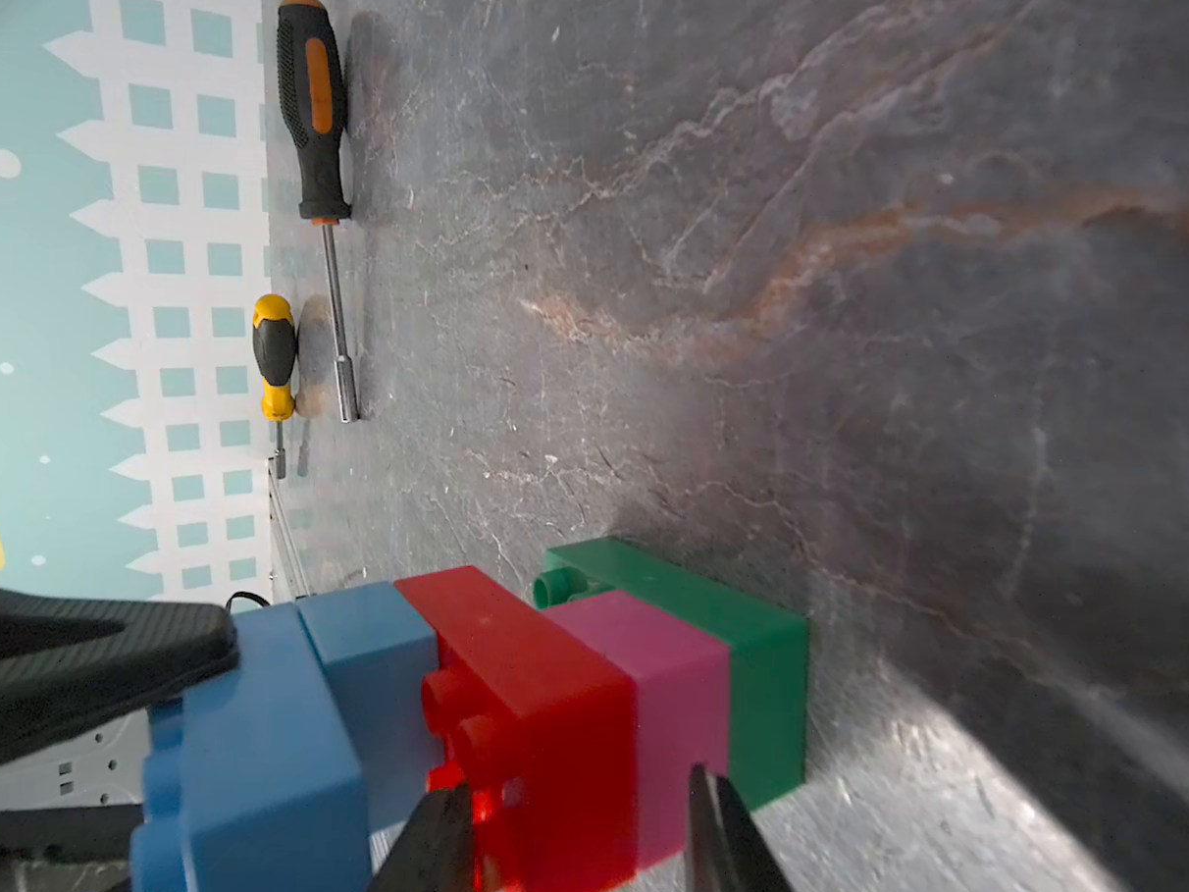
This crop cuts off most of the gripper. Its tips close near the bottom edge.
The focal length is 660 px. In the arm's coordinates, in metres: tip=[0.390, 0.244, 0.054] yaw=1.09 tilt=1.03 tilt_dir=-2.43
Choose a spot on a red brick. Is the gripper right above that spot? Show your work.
Red brick: at (540, 694)
Going straight down, the gripper lands at: (604, 850)
Gap right in the picture ≈ -0.009 m
Gap up in the picture ≈ 0.020 m
Picture right, in the arm's axes = (cos(yaw), sin(yaw)) = (cos(1.09), sin(1.09)) = (0.462, 0.887)
Picture up, in the arm's axes = (-sin(yaw), cos(yaw)) = (-0.887, 0.462)
Move = gap right × picture right + gap up × picture up = -0.009 × (0.462, 0.887) + 0.020 × (-0.887, 0.462) = (-0.022, 0.001) m
Goal = tip + move = (0.390, 0.244) + (-0.022, 0.001) = (0.368, 0.245) m
Distance to move = √((-0.022)² + 0.001²) = 0.022 m
Lined up (within 0.02 m)? 0.022 ≥ 0.02, so no
